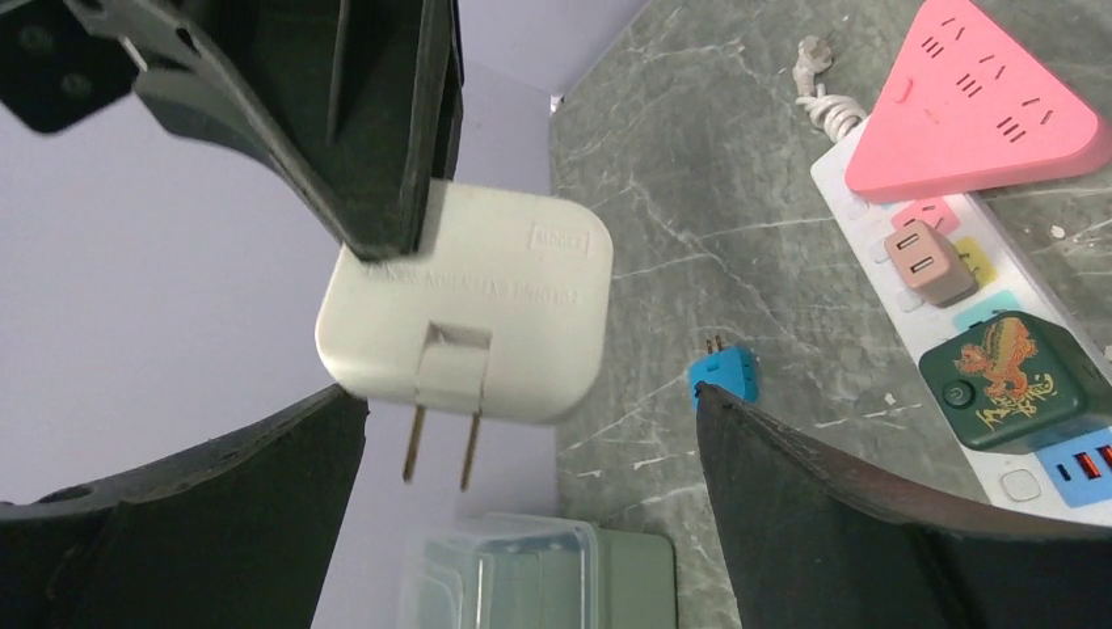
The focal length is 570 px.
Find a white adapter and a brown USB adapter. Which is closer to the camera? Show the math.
White adapter: at (460, 328), depth ≈ 12.9 cm
Brown USB adapter: at (936, 274), depth ≈ 31.9 cm
Compare the depths: 12.9 < 31.9
Answer: white adapter
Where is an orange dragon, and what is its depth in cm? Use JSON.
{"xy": [994, 359], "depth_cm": 27.6}
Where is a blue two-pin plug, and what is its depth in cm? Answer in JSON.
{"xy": [724, 367], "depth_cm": 52.0}
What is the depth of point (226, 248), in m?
0.629
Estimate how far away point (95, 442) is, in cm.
51.6
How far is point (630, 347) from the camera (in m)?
0.670
